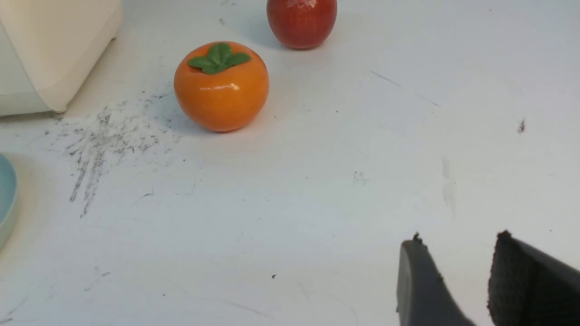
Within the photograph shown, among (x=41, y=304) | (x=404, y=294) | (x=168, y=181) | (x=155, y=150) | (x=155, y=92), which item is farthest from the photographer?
(x=155, y=92)

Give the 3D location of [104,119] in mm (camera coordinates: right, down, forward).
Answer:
(-189, -50, 403)

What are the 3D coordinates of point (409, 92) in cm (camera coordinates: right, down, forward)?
(10.9, -7.6, 40.3)

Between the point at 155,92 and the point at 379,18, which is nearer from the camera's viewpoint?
the point at 155,92

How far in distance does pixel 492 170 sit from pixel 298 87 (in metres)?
0.20

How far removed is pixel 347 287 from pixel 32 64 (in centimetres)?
31.6

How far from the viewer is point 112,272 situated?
26.6 cm

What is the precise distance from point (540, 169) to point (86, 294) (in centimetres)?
32.7

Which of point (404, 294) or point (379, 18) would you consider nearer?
point (404, 294)

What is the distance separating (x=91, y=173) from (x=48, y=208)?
0.04 meters

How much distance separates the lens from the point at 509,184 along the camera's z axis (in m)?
0.30

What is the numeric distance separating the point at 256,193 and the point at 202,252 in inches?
2.45

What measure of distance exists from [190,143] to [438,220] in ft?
0.71

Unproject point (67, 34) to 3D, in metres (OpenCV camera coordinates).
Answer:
(-0.218, -0.129, 0.390)

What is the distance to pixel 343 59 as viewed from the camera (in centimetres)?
46.3

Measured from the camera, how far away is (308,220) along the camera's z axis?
0.29 m

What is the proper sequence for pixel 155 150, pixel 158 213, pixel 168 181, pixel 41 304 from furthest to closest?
pixel 155 150, pixel 168 181, pixel 158 213, pixel 41 304

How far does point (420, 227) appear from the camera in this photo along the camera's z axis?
277mm

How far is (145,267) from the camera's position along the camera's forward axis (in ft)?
0.87

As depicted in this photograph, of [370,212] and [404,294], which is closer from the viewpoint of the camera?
[404,294]

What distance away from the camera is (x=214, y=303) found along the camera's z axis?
244 millimetres

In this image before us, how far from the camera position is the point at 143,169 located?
34.2cm

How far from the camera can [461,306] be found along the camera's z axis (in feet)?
0.76
